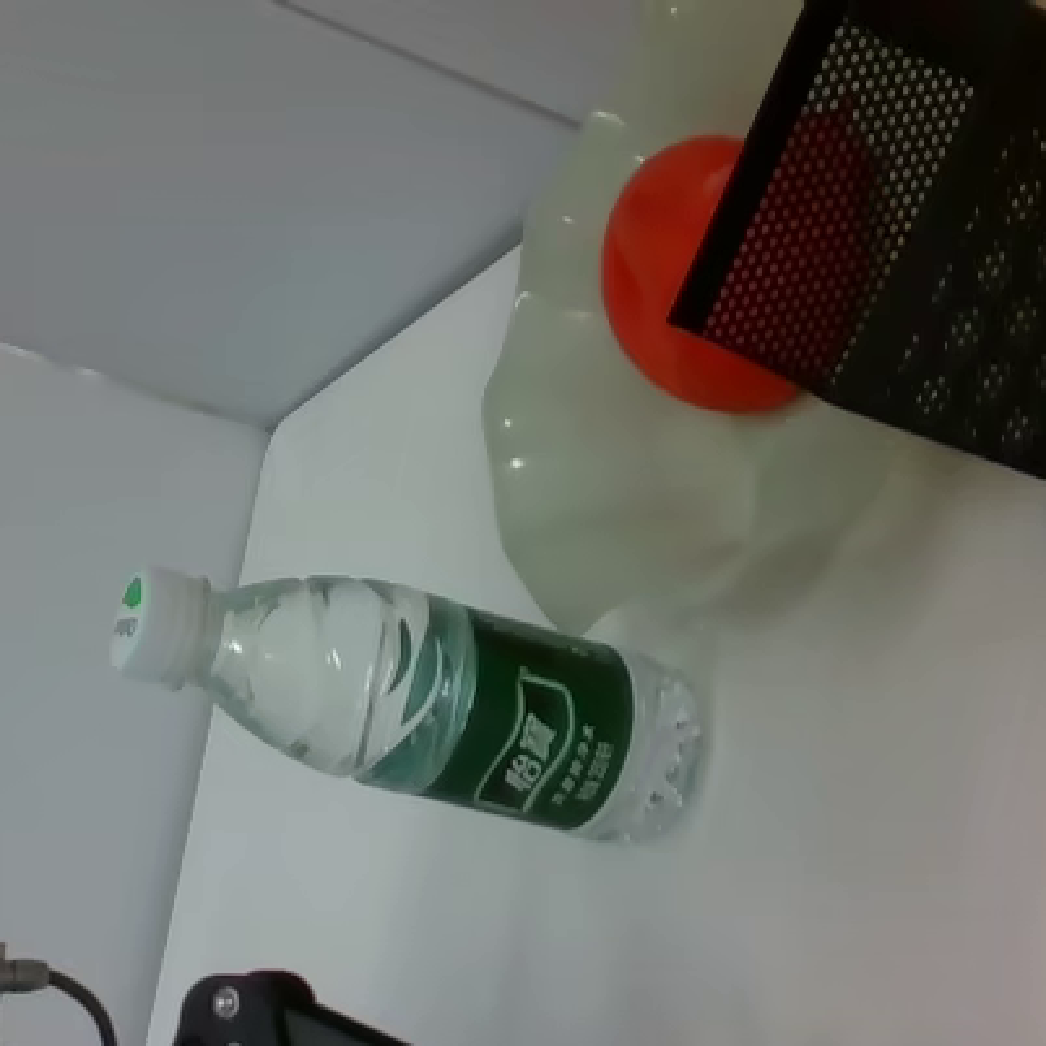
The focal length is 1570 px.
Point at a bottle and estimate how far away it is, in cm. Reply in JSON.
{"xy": [394, 688], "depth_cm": 44.2}
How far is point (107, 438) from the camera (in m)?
0.957
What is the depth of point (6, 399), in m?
0.937
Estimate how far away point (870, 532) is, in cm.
43.0
